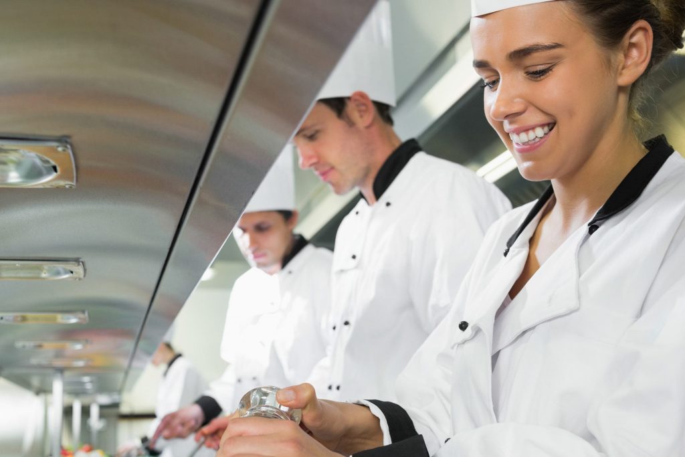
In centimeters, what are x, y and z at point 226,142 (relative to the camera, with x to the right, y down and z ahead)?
(-9, -7, 60)

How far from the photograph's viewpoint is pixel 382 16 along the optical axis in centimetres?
224

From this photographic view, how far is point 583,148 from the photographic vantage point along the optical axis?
1.06 meters

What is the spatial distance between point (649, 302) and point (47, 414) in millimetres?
2888

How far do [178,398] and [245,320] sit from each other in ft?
6.88

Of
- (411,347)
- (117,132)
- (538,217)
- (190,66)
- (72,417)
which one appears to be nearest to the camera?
(190,66)

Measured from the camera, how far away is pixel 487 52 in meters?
1.07

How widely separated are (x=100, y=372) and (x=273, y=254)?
0.79 meters

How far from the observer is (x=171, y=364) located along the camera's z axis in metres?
5.42

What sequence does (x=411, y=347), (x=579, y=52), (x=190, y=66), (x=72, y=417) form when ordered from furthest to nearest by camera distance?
(x=72, y=417)
(x=411, y=347)
(x=579, y=52)
(x=190, y=66)

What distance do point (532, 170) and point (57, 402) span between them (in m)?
1.96

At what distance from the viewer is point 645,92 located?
113cm

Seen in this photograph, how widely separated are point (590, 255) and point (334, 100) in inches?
43.9

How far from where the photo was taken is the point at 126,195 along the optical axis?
74cm

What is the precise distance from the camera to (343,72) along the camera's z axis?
2.06m

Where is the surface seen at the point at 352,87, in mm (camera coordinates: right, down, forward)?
(28, -374, 2020)

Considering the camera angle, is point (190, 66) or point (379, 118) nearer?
point (190, 66)

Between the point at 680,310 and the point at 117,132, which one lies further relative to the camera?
the point at 680,310

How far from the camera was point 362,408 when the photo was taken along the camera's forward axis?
3.61ft

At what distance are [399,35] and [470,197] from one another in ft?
4.71

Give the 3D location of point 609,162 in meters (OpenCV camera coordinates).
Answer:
(0.38, -0.09, 1.08)

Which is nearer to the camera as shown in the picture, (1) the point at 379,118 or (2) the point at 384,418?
(2) the point at 384,418

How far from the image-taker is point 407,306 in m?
1.75
